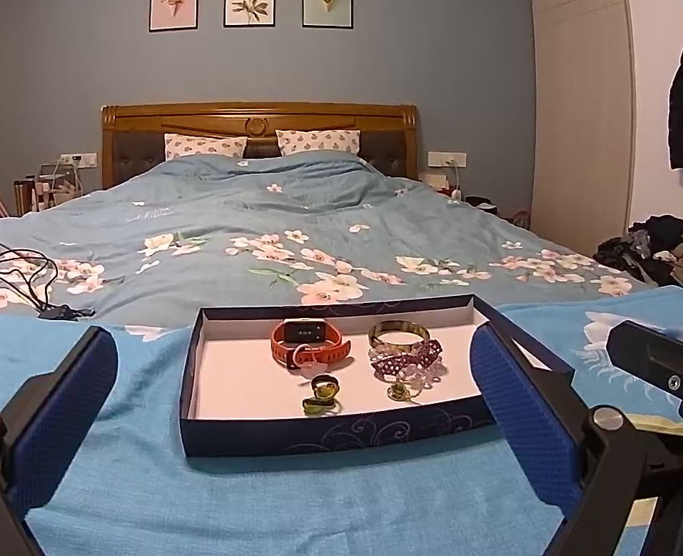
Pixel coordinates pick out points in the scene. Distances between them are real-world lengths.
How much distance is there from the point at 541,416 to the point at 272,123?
2.357m

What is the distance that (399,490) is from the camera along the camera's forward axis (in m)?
0.249

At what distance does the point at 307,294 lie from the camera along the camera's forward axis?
0.684 metres

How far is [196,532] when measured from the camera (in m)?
0.202

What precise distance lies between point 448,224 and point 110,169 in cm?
186.4

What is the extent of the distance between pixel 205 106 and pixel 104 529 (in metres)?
2.346

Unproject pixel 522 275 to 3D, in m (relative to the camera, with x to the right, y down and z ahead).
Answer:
(0.404, 0.006, 0.924)

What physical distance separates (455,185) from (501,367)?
8.669 feet

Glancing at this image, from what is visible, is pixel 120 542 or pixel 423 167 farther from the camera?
pixel 423 167

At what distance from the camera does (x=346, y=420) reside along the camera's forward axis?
27.5cm

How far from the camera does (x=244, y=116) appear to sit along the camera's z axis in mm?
2219

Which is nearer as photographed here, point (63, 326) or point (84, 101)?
point (63, 326)

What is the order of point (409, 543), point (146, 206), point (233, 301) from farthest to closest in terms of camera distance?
point (146, 206) > point (233, 301) > point (409, 543)

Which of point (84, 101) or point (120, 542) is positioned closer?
point (120, 542)

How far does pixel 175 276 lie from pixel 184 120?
1786 millimetres

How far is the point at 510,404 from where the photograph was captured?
0.318 ft

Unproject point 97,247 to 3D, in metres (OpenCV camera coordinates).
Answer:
(-0.602, -0.058, 0.972)

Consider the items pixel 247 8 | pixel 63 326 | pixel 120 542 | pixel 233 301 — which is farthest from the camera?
pixel 247 8

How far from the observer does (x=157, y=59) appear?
210.4 cm

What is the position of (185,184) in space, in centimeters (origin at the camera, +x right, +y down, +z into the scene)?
(-66.4, -38.9, 176.9)

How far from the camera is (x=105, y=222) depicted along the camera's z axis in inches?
44.90

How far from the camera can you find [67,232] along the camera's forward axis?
41.07 inches

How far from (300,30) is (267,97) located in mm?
438
